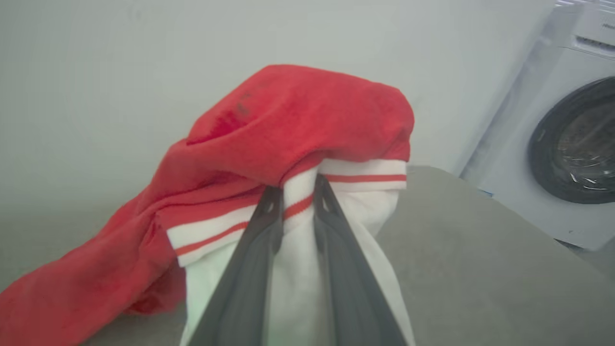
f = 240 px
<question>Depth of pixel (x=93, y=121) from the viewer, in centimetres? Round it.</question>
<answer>43 centimetres</answer>
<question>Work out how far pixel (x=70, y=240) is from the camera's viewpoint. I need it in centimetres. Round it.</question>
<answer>26 centimetres</answer>
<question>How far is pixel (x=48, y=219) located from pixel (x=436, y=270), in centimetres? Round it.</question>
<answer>51 centimetres</answer>
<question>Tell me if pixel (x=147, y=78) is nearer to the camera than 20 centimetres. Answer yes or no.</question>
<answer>No</answer>
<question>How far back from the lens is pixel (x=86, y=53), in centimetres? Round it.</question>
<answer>38 centimetres</answer>
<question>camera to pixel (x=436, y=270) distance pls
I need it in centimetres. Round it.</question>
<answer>31 centimetres</answer>
